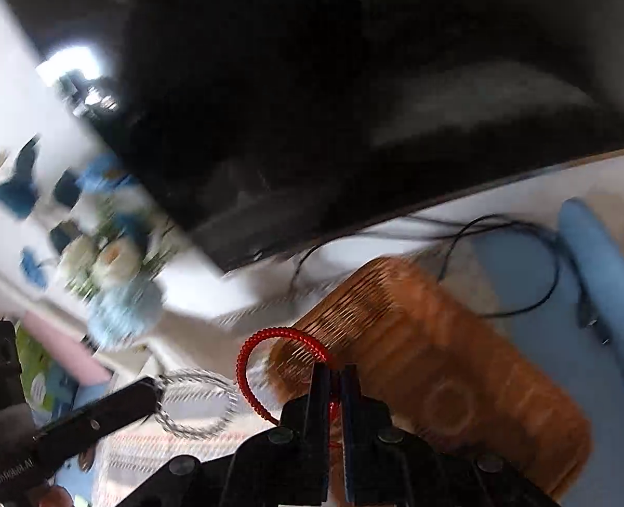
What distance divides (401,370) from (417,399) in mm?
39

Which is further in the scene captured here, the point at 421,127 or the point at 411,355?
the point at 411,355

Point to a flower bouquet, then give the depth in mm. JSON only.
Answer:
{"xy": [118, 267], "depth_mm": 262}

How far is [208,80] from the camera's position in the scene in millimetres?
174

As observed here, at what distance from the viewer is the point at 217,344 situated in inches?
15.13

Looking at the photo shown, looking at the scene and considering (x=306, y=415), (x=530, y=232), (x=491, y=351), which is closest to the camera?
(x=306, y=415)

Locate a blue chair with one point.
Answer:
(622,319)

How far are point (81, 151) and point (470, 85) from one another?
0.379 metres

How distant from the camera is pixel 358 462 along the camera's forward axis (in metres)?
0.078

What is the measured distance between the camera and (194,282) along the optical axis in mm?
470

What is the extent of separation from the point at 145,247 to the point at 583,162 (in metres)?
0.418

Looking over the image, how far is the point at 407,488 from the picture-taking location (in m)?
0.064

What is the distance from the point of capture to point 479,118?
0.597ft

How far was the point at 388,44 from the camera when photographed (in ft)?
0.512

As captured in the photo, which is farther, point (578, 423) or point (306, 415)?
point (578, 423)

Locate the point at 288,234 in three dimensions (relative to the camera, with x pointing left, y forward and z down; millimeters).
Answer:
(19, 259, -16)

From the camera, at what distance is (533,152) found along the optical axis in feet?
0.629

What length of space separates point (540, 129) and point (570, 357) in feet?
0.734

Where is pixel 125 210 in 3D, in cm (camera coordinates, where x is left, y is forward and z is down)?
(19.5, 29.2, -5.0)

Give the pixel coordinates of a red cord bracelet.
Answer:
(264, 356)
